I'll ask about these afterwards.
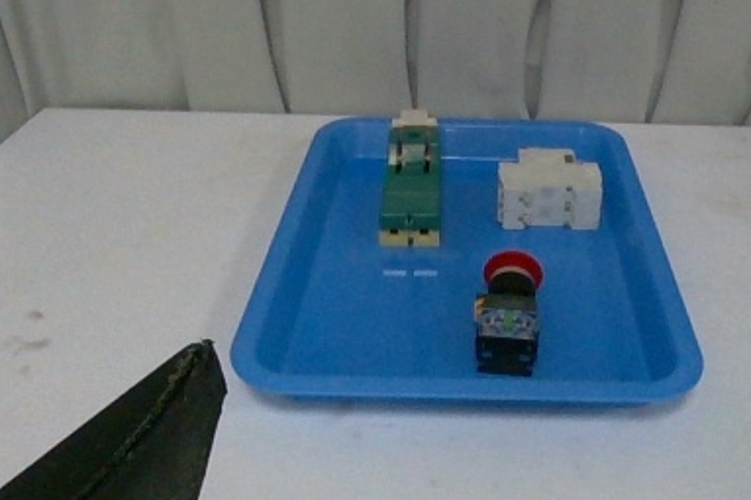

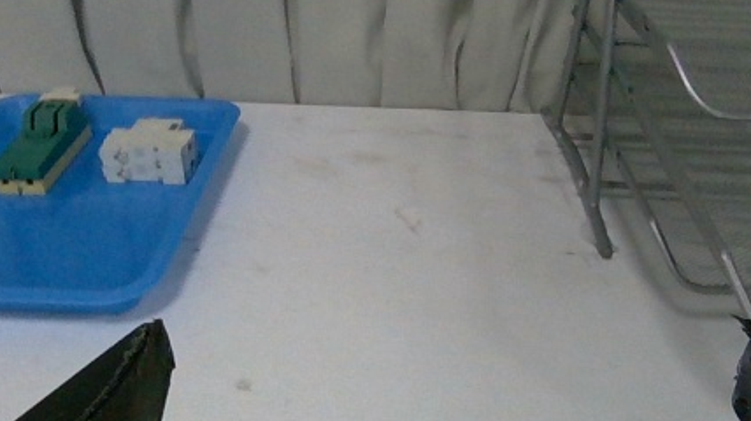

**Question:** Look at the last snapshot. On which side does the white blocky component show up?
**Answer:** left

